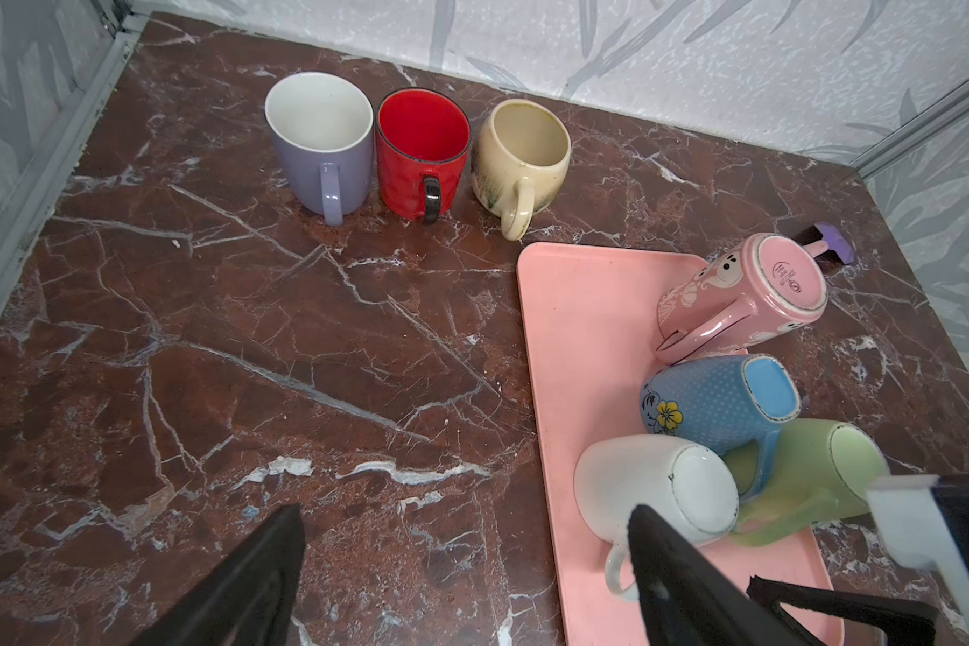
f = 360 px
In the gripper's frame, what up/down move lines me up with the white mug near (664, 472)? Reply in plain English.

The up/down offset of the white mug near (664, 472) from the tool axis, in the end effector's frame, is 4.1 in down.

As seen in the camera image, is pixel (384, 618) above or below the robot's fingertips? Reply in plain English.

In the camera image, pixel (384, 618) is below the robot's fingertips.

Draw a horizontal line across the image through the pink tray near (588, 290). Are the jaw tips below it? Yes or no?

Yes.

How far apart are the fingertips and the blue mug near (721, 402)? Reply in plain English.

The gap from the gripper tips to the blue mug near (721, 402) is around 11.4 in.

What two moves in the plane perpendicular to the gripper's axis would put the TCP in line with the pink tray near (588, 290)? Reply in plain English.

In the gripper's frame, pointing the fingers straight at the pink tray near (588, 290) calls for a shift of 5.4 in right and 2.6 in down.

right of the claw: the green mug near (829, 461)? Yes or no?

yes

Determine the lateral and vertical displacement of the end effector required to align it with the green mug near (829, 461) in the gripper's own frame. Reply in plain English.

The alignment correction needed for the green mug near (829, 461) in the gripper frame is 10.9 in right and 4.9 in down.

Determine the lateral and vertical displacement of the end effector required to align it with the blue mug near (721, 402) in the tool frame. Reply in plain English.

To center the blue mug near (721, 402) on the tool axis, the gripper moves 8.2 in right and 3.9 in down.

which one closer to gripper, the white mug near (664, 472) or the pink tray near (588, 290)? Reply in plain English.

Among the white mug near (664, 472) and the pink tray near (588, 290), the end effector's fingertips are closer to the white mug.

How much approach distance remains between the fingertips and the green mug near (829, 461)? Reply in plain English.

The forward distance from the fingertips along the gripper's axis to the green mug near (829, 461) is 5.4 in.

